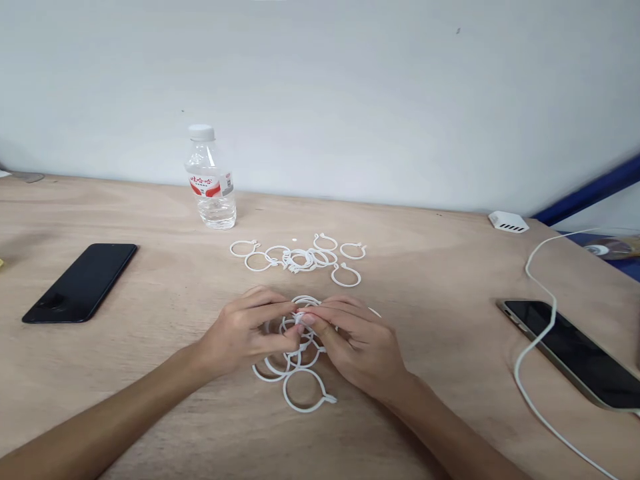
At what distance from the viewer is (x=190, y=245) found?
33.2 cm

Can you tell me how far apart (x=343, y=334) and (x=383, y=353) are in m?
0.04

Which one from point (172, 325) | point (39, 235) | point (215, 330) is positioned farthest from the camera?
point (39, 235)

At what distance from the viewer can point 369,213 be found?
0.54m

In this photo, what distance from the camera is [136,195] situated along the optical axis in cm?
40.7

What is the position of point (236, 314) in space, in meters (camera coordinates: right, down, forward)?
(-0.079, 0.094, 0.185)

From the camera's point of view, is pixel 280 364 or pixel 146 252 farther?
pixel 146 252

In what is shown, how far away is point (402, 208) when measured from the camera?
0.62m

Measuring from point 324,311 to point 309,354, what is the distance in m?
0.09

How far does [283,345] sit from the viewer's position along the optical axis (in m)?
0.19

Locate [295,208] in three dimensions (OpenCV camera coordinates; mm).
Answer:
(-61, -101, 493)

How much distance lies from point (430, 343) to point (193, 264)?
0.36m

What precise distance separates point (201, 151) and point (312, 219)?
11.02 inches

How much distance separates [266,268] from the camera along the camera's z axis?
0.33 m

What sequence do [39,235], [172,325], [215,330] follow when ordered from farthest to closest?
[39,235] → [172,325] → [215,330]

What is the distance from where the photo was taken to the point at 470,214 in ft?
2.15

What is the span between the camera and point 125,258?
0.27 meters

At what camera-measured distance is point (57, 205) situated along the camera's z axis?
32.2 centimetres

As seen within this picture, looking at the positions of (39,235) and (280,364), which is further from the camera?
(39,235)

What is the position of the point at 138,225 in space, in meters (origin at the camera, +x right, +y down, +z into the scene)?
(-0.364, -0.038, 0.341)

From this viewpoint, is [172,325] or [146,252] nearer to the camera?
[172,325]

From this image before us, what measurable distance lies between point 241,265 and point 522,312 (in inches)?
17.93

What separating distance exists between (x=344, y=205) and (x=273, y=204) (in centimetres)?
17.9
